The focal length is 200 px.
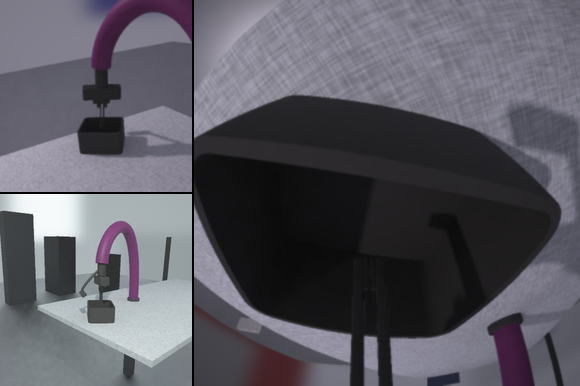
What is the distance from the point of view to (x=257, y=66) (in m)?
0.098

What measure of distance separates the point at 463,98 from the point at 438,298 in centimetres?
15.5

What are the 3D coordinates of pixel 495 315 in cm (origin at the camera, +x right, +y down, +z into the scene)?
(23.0, 24.6, 32.7)

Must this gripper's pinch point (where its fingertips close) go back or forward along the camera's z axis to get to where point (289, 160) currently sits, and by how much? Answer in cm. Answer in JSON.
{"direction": "back", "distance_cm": 5.9}

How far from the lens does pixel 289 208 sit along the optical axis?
0.160 m

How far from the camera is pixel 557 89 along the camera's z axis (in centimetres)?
10.8

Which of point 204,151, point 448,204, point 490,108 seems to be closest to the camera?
point 204,151

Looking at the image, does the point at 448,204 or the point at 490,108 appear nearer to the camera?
the point at 490,108

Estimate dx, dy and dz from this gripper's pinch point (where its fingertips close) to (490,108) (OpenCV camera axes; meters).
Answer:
(0.082, -0.097, 0.012)

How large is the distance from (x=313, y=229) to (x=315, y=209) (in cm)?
2.4

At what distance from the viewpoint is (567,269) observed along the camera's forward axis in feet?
0.854

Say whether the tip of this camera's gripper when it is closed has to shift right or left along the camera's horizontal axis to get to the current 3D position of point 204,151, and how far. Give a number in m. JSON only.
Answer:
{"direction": "left", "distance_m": 0.049}

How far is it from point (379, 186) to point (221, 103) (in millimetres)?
140

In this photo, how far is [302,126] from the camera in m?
0.061

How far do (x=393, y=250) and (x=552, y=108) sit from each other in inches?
7.43

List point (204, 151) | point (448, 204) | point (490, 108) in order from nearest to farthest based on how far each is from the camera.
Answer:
1. point (204, 151)
2. point (490, 108)
3. point (448, 204)

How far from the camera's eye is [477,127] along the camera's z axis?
129 millimetres

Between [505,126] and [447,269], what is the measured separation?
0.120m

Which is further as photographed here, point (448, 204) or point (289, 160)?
point (448, 204)

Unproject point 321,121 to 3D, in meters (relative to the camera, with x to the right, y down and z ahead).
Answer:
(-0.024, -0.026, 0.068)

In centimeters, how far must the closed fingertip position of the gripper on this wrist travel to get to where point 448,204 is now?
8.5

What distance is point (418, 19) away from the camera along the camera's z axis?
9.0 centimetres

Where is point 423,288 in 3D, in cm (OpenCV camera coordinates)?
(3.5, 8.7, 17.1)

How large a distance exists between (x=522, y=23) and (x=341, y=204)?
0.196 metres

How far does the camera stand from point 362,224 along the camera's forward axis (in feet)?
0.559

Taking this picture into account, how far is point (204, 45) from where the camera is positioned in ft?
1.446

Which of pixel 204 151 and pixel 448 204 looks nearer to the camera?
pixel 204 151
